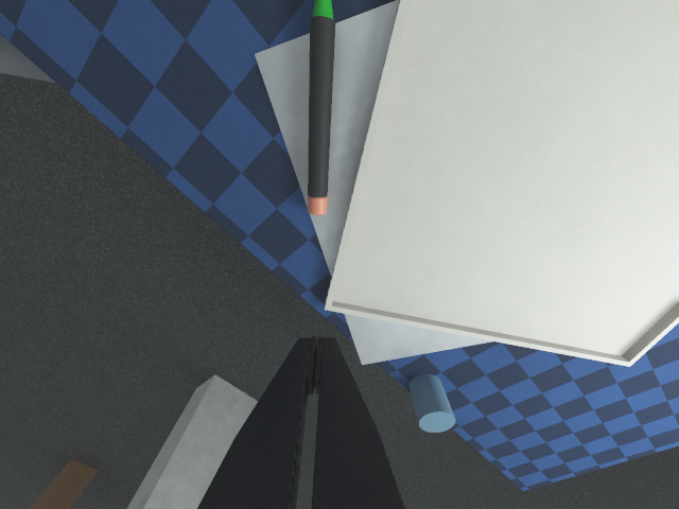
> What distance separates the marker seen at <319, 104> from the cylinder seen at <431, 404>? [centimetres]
I'd say 27.4 cm.
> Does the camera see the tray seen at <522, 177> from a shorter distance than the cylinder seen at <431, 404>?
Yep.
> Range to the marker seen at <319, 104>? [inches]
Approximately 5.6 in.
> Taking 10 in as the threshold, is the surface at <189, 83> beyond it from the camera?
Nope.
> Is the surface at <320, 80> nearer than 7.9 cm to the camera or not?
Nope.
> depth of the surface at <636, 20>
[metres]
The camera is 0.133 m from the surface at <636, 20>.
